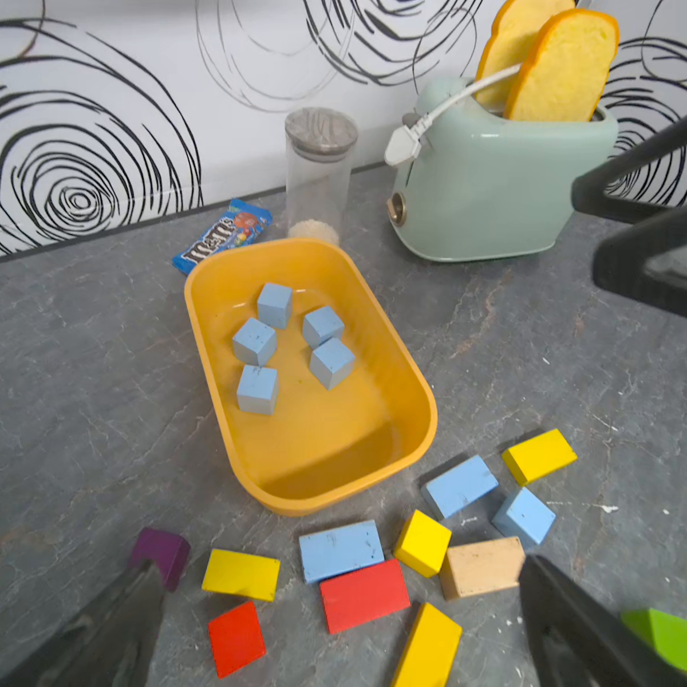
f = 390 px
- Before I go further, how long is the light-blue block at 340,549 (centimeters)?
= 5.9
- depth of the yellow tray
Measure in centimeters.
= 34.7
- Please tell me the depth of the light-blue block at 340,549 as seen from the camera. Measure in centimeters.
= 28.6
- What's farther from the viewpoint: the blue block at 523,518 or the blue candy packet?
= blue candy packet
